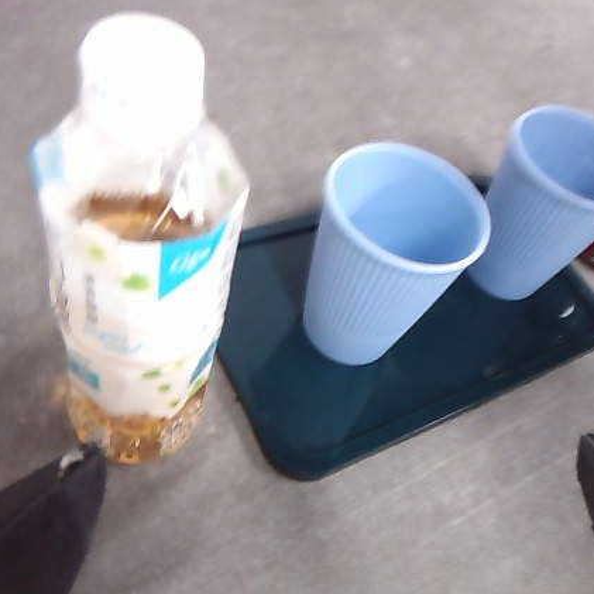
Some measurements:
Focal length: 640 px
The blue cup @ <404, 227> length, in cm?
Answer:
Estimated 11.5 centimetres.
